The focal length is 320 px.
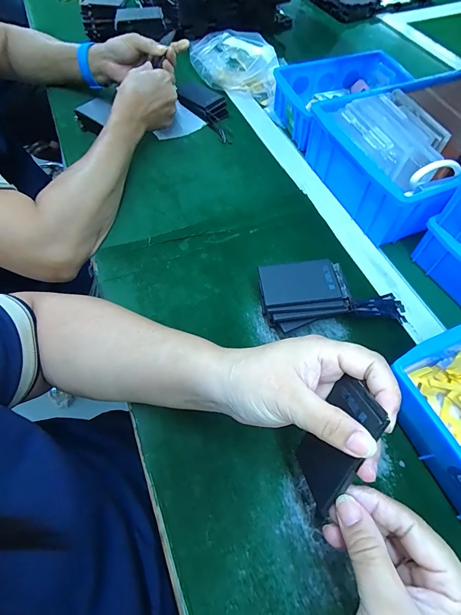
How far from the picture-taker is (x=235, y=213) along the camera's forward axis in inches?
17.33

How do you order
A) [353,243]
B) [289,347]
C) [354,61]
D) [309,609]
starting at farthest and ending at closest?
[354,61], [353,243], [309,609], [289,347]

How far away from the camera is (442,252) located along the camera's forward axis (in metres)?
0.363

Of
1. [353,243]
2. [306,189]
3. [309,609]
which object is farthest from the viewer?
[306,189]

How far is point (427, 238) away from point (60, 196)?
418mm

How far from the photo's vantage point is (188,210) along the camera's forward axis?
1.454 feet

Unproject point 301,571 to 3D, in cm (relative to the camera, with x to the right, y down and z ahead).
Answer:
(5.5, 20.3, 25.0)

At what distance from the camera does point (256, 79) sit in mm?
564

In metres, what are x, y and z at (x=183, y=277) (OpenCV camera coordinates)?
(-0.056, -0.036, 0.389)

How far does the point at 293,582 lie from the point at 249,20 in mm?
969

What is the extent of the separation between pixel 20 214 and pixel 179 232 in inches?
6.79

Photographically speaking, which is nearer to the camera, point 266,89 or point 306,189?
point 306,189

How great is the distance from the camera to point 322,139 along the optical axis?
1.475 ft

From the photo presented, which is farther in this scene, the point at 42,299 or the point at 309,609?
the point at 42,299

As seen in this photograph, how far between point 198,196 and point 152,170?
90mm

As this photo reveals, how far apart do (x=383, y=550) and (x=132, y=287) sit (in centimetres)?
32.4

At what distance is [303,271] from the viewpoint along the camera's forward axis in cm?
33.1

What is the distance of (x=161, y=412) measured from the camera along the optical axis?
309mm

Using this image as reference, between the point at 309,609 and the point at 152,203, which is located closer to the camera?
the point at 309,609

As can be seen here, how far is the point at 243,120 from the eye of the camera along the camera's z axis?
1.773 feet

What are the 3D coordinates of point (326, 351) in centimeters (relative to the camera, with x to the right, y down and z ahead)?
(6.0, 2.7, 20.3)

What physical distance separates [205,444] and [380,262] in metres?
0.299

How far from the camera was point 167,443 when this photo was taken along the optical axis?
0.971ft
